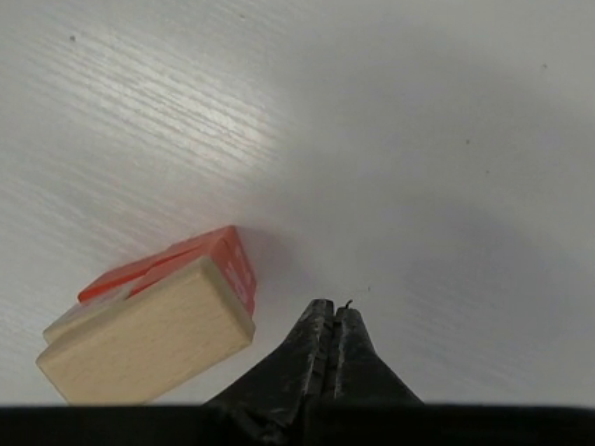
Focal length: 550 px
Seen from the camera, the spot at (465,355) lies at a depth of 25.0 centimetres.
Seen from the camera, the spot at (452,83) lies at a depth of 22.8 centimetres.
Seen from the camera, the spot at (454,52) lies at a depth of 22.6 centimetres.
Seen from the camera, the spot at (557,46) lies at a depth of 22.5 centimetres.
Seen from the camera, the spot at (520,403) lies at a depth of 25.4 centimetres.
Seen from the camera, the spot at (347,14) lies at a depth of 22.4 centimetres.
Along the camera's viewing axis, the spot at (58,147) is 23.4 centimetres out.
